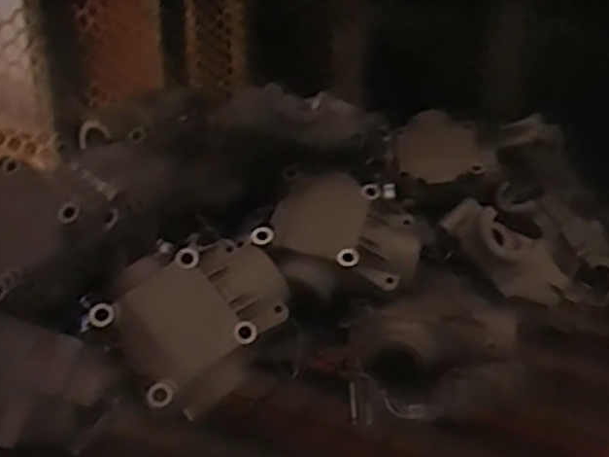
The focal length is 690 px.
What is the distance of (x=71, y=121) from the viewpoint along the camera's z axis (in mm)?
855

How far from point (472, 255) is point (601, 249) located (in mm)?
185

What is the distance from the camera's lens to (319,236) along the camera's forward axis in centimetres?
63.1

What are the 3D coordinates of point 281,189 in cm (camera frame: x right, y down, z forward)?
(-2.3, -3.9, 68.0)

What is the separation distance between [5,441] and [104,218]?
187mm

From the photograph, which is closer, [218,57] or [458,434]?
[458,434]

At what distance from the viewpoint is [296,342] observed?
0.629m

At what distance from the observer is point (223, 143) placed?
71.0cm

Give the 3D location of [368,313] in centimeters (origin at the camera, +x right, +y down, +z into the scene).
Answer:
(5.8, 7.7, 61.9)

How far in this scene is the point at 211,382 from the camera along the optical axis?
0.538 m

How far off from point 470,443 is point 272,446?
163mm

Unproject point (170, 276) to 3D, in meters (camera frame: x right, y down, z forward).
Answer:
(-0.108, 0.039, 0.560)

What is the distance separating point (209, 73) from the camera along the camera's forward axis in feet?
3.746

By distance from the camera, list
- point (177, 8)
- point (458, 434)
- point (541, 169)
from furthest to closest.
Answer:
point (177, 8) > point (541, 169) > point (458, 434)

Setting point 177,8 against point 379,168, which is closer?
point 379,168

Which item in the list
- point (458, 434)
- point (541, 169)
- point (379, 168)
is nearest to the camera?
point (458, 434)

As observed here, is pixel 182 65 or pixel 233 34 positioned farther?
pixel 233 34

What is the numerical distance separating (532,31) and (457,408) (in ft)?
1.915

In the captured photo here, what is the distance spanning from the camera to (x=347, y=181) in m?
0.660

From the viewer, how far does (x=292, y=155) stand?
2.189ft

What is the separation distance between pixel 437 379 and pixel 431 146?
0.309 m

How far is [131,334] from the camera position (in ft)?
1.831

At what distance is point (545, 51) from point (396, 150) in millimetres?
314
